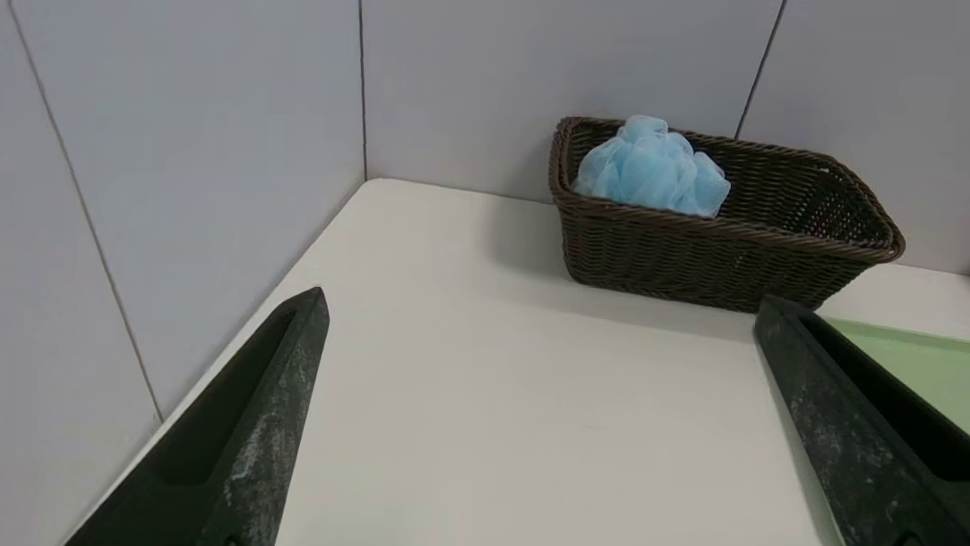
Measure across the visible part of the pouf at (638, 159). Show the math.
Real size ≈ 11.9 cm
Edge pixels: (589, 150), (725, 177)
Size in the image = √((725 - 589)² + (177 - 150)²) = 139 px
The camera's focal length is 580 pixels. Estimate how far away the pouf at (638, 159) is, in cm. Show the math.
Depth = focal length · real size / size in the image = 580 · 11.9 / 139 = 49.7 cm
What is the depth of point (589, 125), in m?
0.584
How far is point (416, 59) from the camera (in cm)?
60.0
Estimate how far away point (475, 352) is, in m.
0.450
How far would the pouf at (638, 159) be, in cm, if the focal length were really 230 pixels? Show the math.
Depth = focal length · real size / size in the image = 230 · 11.9 / 139 = 19.7 cm
